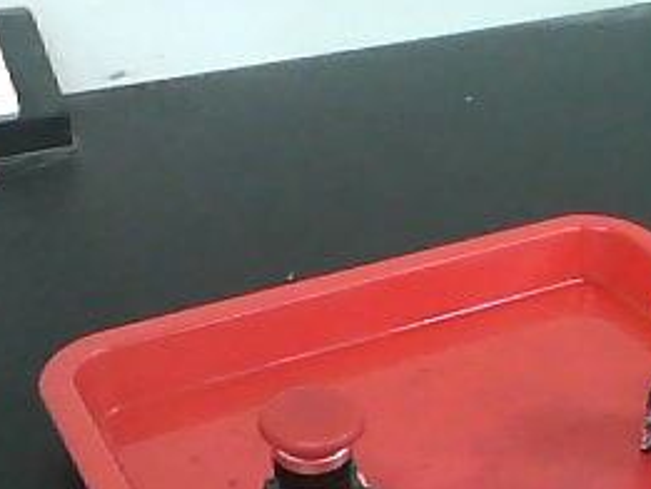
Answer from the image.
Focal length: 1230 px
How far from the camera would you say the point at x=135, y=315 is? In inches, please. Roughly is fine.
It's about 25 in away.
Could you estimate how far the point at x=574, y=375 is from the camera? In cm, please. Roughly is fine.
That's 59 cm.
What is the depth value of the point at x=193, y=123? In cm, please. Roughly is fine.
Looks like 86 cm.
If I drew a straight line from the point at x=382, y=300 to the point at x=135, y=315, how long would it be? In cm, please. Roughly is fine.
That's roughly 13 cm.
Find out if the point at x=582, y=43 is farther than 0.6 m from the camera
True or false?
True.
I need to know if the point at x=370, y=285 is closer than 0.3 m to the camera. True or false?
False.
